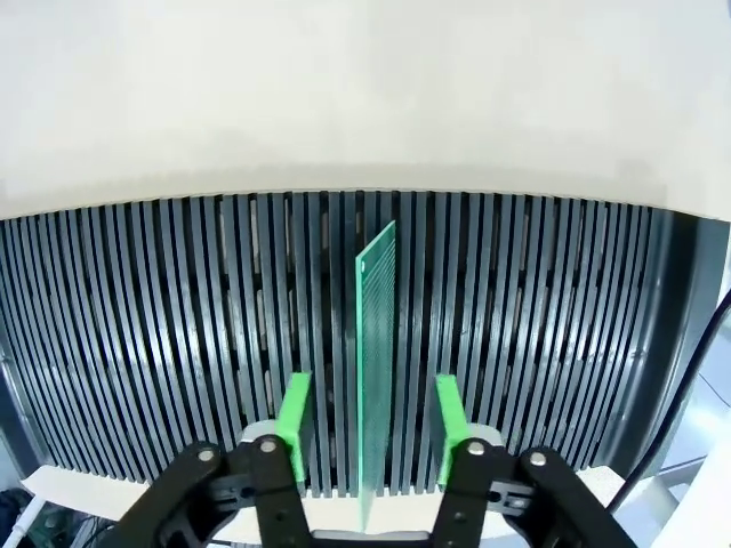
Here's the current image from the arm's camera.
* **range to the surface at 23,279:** 17.6 cm
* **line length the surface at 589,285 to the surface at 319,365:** 14.7 cm
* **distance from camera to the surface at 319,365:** 20.0 cm
